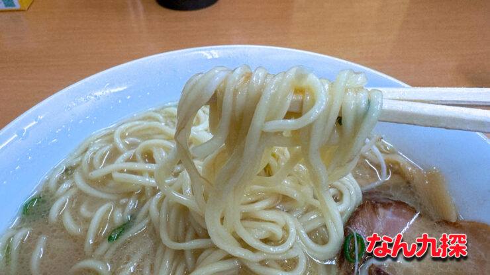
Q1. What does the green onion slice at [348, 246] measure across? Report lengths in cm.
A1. 0.8 centimetres.

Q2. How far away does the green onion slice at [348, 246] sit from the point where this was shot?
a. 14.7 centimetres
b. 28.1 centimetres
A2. a

